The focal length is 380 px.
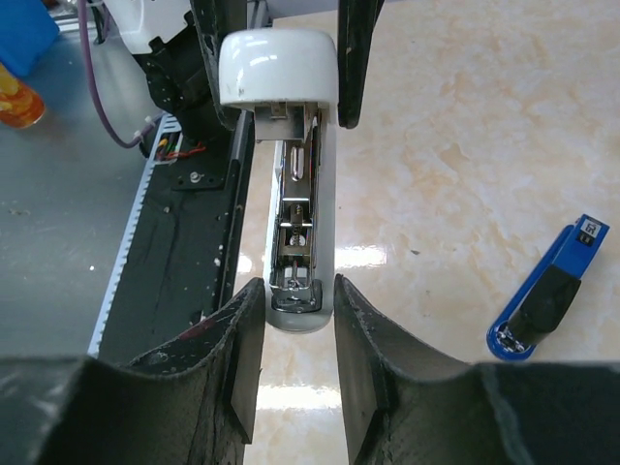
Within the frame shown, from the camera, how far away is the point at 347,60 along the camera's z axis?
98 millimetres

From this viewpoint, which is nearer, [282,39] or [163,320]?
[282,39]

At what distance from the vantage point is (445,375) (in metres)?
0.060

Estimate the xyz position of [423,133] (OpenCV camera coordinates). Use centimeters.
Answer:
(13.9, -12.5, 46.1)

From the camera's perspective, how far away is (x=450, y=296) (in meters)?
0.360

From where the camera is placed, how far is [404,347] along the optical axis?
84mm

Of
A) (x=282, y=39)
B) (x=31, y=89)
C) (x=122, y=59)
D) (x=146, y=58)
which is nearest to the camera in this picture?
(x=282, y=39)

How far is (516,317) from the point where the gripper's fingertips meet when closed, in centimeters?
21.4

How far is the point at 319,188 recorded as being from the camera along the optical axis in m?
0.139

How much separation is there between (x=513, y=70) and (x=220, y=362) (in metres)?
0.555

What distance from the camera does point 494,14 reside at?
0.548 meters

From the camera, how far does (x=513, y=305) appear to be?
1.117ft

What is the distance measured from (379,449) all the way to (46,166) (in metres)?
0.624

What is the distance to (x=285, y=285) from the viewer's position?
0.139 m

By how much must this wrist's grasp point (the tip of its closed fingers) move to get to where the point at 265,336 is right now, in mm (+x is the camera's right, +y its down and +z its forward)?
(-39, 78, 222)

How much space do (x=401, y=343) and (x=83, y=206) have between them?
51.3 cm

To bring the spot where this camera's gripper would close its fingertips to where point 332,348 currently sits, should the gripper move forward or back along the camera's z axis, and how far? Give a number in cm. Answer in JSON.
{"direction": "forward", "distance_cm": 20.6}

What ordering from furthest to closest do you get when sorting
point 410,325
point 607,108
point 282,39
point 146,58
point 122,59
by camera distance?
point 122,59 → point 607,108 → point 146,58 → point 410,325 → point 282,39

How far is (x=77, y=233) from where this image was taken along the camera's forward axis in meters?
0.466

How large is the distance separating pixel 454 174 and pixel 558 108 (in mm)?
159

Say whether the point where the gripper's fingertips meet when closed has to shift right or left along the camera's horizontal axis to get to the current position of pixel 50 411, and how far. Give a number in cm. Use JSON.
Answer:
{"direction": "left", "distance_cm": 1.7}

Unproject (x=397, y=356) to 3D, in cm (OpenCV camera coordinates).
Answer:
(1.8, 2.5, 7.7)

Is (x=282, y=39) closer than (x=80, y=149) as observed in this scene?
Yes

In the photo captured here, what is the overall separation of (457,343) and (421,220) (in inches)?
5.16

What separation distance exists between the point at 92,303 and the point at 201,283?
0.409 feet

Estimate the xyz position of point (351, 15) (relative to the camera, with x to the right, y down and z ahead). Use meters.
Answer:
(0.010, -0.053, 0.091)

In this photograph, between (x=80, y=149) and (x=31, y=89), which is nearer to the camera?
(x=80, y=149)
